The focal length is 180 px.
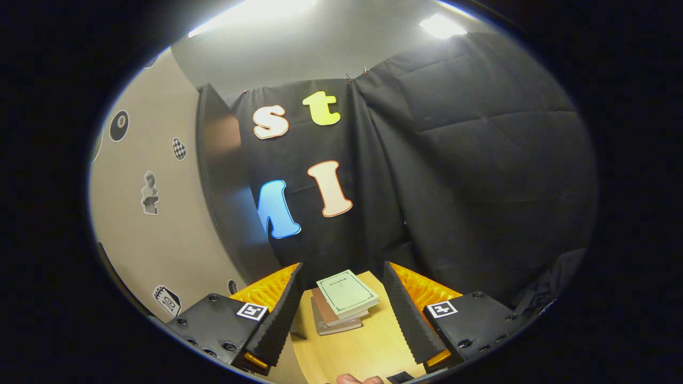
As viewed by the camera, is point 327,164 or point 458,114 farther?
point 327,164

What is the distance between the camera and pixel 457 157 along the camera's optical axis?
1.917 ft

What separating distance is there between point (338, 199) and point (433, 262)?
0.621 metres

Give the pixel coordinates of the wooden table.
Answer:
(363,346)

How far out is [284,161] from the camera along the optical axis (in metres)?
0.769

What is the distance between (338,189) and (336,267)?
1.504 feet

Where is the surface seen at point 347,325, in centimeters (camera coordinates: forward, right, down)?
(43.8, 1.7, 51.7)

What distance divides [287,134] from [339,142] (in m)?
0.274

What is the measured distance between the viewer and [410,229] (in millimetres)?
804

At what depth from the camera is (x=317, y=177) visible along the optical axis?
80.9cm

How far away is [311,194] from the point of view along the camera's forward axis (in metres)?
0.801

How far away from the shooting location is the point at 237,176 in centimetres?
43.7

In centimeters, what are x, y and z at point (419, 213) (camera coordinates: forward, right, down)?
(76.7, 37.4, 9.6)

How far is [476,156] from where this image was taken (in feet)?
1.687

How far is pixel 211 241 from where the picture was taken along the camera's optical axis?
23.1 cm

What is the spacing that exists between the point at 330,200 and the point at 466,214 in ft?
2.092

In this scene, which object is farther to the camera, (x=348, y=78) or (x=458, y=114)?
(x=348, y=78)

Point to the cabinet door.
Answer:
(144, 224)

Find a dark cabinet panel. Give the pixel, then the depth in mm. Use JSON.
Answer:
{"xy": [224, 186], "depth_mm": 323}

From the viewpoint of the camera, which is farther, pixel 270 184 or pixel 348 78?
pixel 348 78
